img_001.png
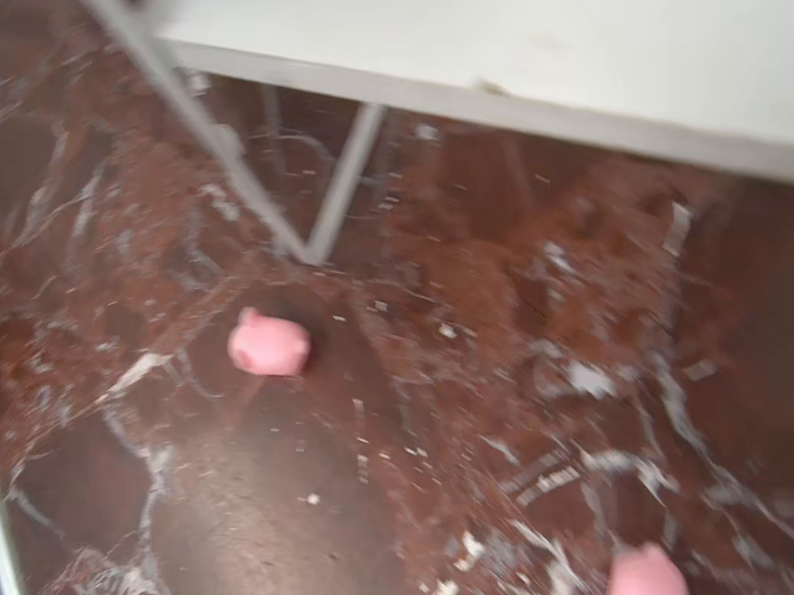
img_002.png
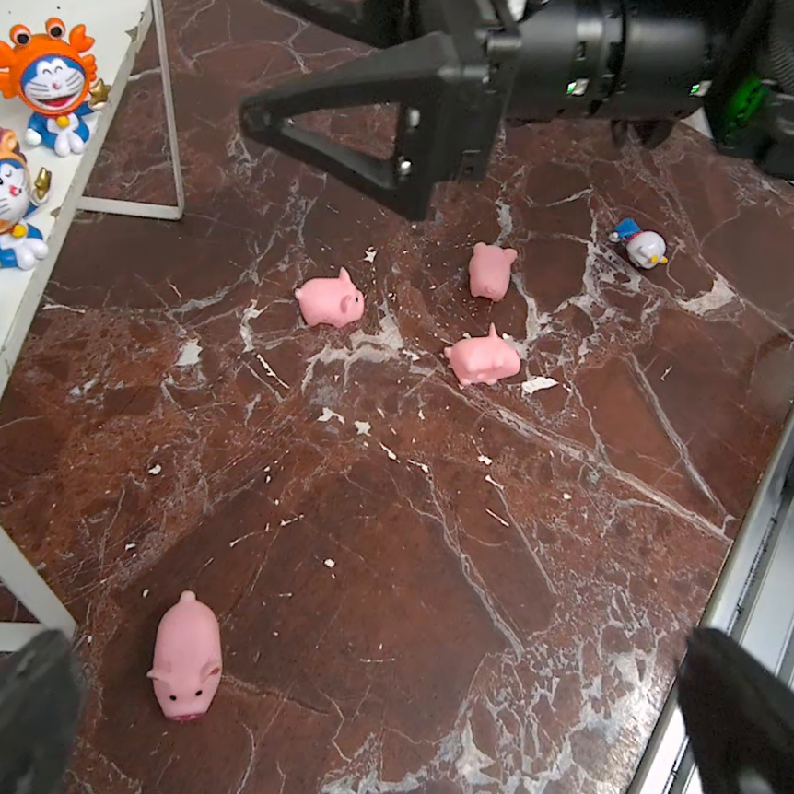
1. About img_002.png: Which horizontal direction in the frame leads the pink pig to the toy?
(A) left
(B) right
A
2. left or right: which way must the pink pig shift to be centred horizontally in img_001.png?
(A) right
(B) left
A
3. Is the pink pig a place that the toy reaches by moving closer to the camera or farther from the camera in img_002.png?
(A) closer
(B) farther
B
